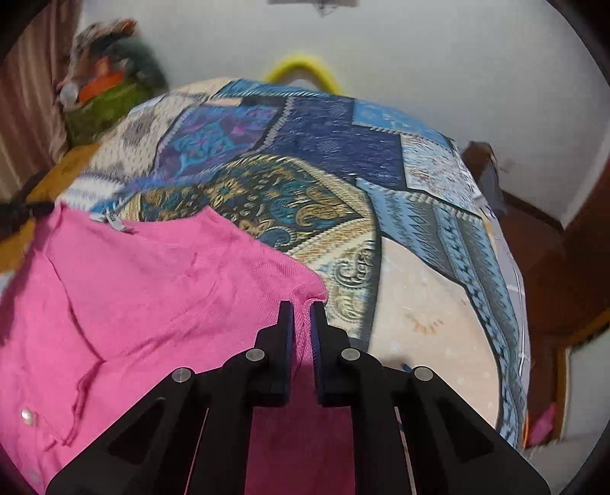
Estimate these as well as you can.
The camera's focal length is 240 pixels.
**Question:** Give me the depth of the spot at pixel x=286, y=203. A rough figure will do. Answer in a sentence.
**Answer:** In camera coordinates, the spot at pixel x=286, y=203 has a depth of 6 inches.

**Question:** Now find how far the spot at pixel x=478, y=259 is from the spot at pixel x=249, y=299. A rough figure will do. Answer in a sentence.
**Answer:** The spot at pixel x=249, y=299 and the spot at pixel x=478, y=259 sit about 9 inches from each other.

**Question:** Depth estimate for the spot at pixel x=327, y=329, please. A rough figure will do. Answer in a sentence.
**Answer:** Looking through the camera, the spot at pixel x=327, y=329 is about 4 inches away.

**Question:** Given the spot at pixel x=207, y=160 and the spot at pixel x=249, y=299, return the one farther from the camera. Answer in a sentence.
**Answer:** Given the spot at pixel x=207, y=160 and the spot at pixel x=249, y=299, the farther one from the lens is the spot at pixel x=207, y=160.

